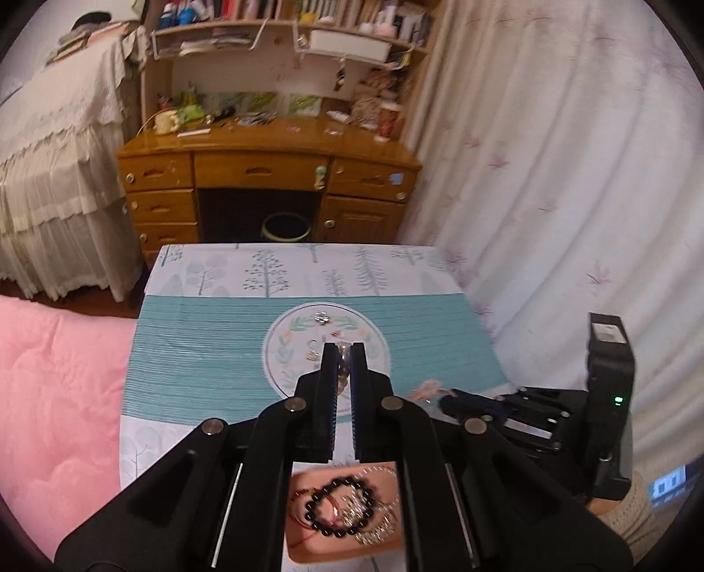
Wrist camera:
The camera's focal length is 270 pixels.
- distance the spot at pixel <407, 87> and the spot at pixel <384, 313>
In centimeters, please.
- 110.0 centimeters
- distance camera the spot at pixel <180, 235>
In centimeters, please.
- 100.9 centimeters
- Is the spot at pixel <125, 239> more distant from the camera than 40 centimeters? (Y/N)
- Y
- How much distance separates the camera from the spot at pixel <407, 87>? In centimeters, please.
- 101.8 centimeters
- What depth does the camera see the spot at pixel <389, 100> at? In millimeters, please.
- 1103 millimeters
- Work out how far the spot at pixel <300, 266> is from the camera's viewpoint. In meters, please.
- 0.560 meters
